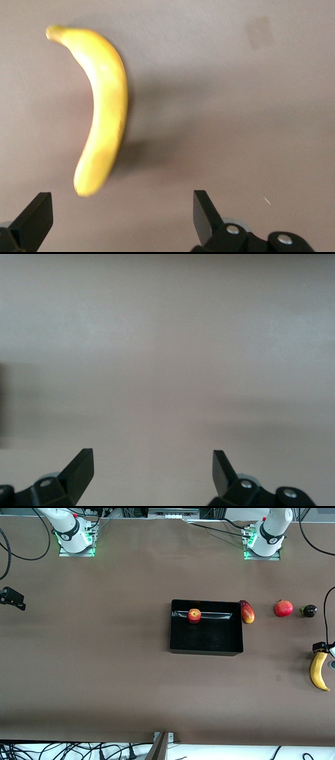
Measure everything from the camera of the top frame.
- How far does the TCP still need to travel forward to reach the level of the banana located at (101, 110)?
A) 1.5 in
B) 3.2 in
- B) 3.2 in
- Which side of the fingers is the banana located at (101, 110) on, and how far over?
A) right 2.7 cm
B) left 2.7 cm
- B) left 2.7 cm
